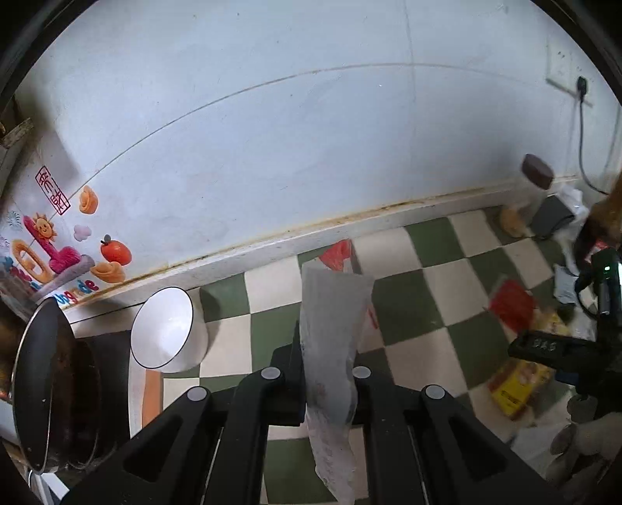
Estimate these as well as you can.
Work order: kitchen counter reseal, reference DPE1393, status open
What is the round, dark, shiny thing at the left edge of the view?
It looks like a dark cooking pan or wok.
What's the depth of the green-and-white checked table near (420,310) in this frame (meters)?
Roughly 0.291m
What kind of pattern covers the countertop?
It has a checkered pattern of dark green and off-white squares.
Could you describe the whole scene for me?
This looks like a kitchen counter with a checkered surface against a pale wall, seen past a black gripper. A white bowl and a dark pan sit on the left, while a jar, some packets and other clutter are on the right. Colorful cartoon and fruit stickers decorate the wall on the left.
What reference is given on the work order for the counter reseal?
The reference on the work order is DPE1393.
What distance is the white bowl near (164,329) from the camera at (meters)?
Roughly 0.313m
